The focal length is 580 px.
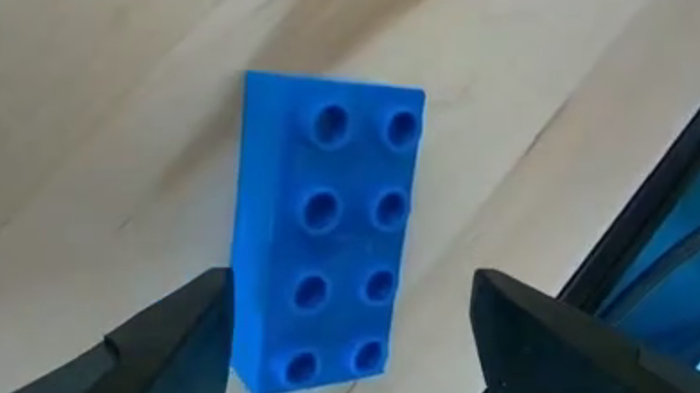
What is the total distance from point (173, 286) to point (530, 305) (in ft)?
0.224

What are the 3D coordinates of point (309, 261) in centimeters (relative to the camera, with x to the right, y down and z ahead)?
(-0.8, 1.2, 10.8)

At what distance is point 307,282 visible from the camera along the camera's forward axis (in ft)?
0.358

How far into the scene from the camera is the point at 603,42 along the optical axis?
0.164 meters

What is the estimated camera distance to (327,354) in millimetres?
115

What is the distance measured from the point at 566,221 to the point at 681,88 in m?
0.058

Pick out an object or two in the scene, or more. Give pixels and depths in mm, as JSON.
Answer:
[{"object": "blue brick", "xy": [327, 234], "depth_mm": 108}]

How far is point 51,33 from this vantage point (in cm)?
9.3

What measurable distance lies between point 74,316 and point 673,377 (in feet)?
0.320

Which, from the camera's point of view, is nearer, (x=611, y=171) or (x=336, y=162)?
(x=336, y=162)

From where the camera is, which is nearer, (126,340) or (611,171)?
(126,340)

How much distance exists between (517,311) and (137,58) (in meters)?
0.077

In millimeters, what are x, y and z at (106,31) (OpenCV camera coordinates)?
(-42, -29, 98)

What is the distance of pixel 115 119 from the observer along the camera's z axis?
0.102 meters

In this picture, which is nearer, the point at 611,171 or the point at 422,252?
the point at 422,252

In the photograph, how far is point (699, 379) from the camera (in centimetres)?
6.9

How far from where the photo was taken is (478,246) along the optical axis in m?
0.158

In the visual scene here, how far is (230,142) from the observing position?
0.115 m
